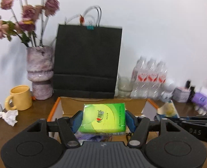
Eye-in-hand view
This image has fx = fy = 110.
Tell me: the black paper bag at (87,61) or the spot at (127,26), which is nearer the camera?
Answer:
Pretty sure it's the black paper bag at (87,61).
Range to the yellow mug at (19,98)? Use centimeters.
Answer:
Maybe 30.9 cm.
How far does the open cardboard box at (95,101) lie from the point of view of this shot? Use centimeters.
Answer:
That's 36.1 cm.
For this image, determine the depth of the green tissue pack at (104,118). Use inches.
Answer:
Close to 5.0 in.
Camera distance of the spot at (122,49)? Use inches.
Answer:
19.9 in from the camera.
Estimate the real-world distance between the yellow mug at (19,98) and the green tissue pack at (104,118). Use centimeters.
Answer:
37.2 cm
